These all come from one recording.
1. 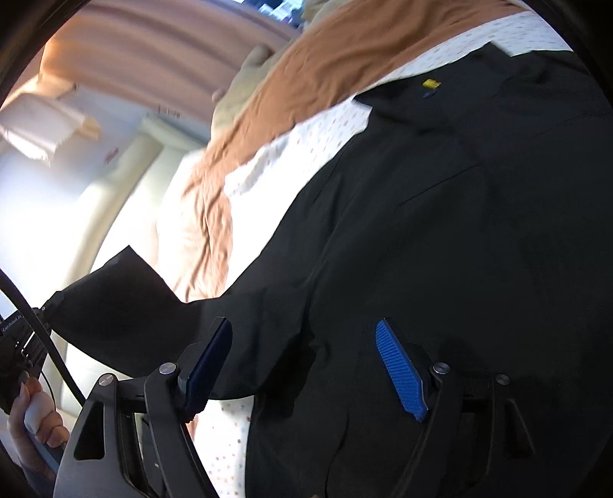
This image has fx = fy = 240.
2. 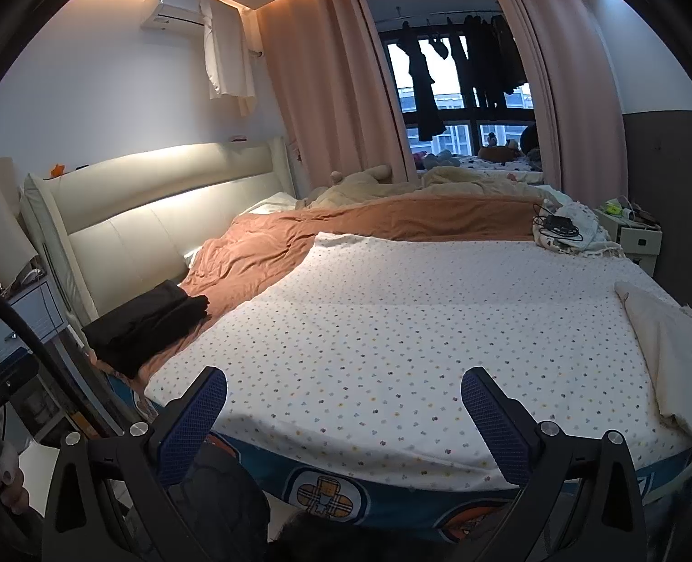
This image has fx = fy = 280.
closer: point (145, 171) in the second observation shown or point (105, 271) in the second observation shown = Point (105, 271) in the second observation shown.
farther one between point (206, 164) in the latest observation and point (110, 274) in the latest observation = Point (206, 164) in the latest observation.
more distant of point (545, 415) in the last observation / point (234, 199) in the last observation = Point (234, 199) in the last observation.
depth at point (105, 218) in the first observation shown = 77.9 centimeters.
